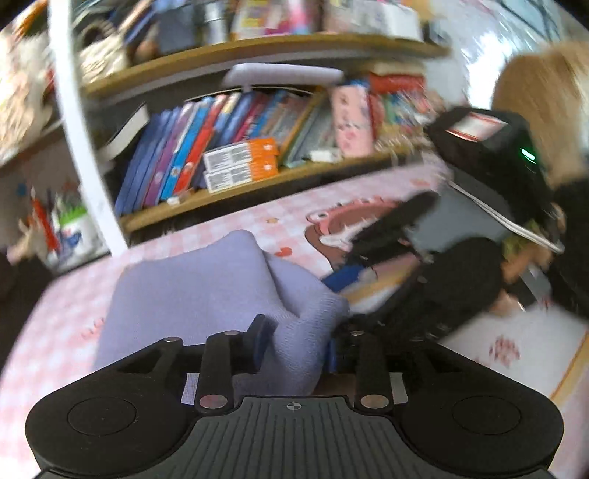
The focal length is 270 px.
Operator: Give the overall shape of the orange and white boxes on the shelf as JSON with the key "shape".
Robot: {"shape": "rectangular"}
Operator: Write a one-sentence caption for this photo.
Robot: Black grippers handle a soft cloth on a pink checked table in front of a shelf of books.
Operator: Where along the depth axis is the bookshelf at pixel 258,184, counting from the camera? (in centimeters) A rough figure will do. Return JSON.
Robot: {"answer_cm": 54}
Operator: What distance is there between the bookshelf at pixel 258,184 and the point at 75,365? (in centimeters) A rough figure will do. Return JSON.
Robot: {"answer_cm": 45}
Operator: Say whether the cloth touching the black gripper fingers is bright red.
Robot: No, the cloth is a pale purple-grey.
